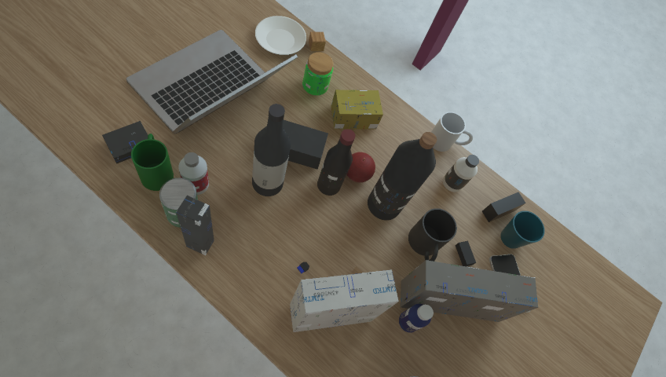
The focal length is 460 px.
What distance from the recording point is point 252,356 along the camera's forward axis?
63.78 inches

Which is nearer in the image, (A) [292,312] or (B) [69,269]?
(A) [292,312]

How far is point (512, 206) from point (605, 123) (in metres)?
1.652

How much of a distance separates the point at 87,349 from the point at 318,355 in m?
0.984

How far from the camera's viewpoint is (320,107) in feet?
4.129

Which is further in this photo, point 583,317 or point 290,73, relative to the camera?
point 290,73

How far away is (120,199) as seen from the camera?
1045mm

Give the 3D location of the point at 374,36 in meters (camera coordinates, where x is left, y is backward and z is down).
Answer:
(-0.215, -2.410, -0.793)

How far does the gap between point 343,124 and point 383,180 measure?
0.846 feet

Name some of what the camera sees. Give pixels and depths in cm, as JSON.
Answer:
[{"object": "block", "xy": [503, 206], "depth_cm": 116.6}, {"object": "can", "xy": [175, 197], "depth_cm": 95.5}, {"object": "bottle", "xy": [403, 177], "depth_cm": 95.4}]

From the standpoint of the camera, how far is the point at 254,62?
1270 mm

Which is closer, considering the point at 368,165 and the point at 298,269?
the point at 298,269

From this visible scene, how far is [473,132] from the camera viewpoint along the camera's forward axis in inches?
88.52

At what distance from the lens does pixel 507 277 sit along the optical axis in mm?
955

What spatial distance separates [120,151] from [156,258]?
2.450ft

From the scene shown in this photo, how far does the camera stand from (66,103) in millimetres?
1126

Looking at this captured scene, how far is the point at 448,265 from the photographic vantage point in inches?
37.12

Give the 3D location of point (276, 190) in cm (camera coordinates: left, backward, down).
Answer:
(13.4, -110.1, 0.5)
